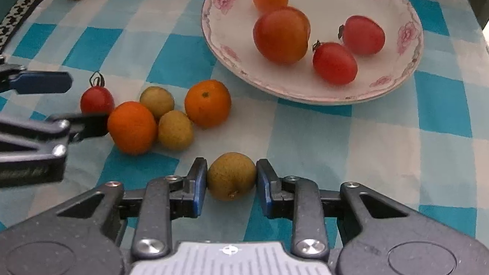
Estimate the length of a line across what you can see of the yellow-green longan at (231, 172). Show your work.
Physical size ≈ 2.5 cm
Edges: (231, 152), (231, 200)
Size in the image = 200 - 152 = 48 px
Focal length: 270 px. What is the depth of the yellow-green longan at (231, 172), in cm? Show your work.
Distance from the camera = focal length · physical size / size in the image = 270 · 2.5 / 48 = 14.1 cm
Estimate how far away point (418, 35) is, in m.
0.17
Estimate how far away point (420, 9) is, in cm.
23.0
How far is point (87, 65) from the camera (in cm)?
24.3
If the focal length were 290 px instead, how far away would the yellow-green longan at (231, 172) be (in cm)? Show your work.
Distance from the camera = focal length · physical size / size in the image = 290 · 2.5 / 48 = 15.1 cm
